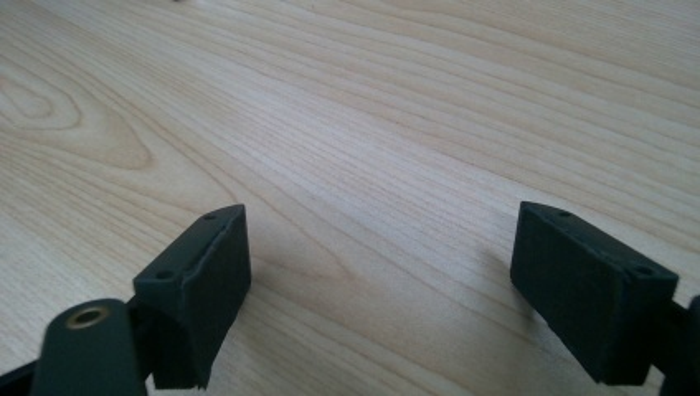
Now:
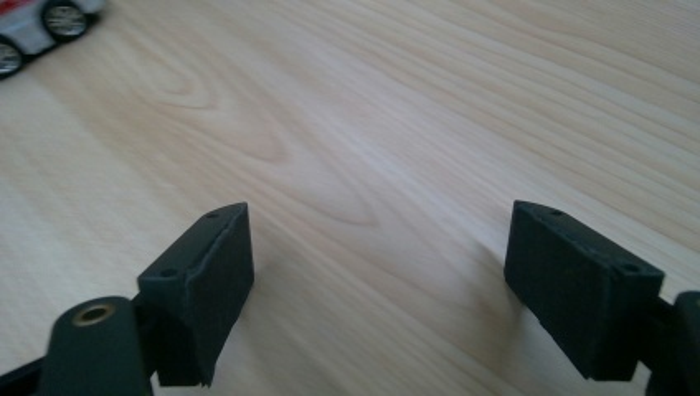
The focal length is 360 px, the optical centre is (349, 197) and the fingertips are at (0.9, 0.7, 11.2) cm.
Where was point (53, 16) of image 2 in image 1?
out of view
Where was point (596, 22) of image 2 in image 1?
out of view
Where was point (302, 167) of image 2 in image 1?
[170, 170]
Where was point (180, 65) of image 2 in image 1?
[42, 88]
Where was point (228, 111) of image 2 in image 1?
[94, 127]
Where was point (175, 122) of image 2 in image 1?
[37, 146]
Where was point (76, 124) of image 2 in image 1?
out of view
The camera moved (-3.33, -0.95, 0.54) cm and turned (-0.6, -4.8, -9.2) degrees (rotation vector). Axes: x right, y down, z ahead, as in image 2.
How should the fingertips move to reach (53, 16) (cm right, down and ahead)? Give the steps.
Match in image 1: out of view, so can't triangulate
Depth by eye ≈ 14.4 cm
Right of the camera = (x − centre x) × depth / focal length = (53 − 349) × 14.4 / 360 = -11.8 cm
Down from the camera = (y − centre y) × depth / focal length = (16 − 197) × 14.4 / 360 = -7.2 cm
Offset = (right, down, depth) − fingertips = (-11.8, -7.2, 14.4) − (0.9, 0.7, 11.2) = (-12.7, -7.9, 3.2) cm
Between the fingers? no
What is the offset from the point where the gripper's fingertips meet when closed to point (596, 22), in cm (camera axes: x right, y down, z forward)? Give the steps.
Match in image 1: out of view, so can't triangulate
Depth by eye ≈ 16.1 cm
Right of the camera ≈ 11.2 cm
Down from the camera ≈ -7.9 cm
Offset = (right, down, depth) − fingertips = (11.2, -7.9, 16.1) − (0.9, 0.7, 11.2) = (10.3, -8.6, 4.9) cm
Between the fingers? no
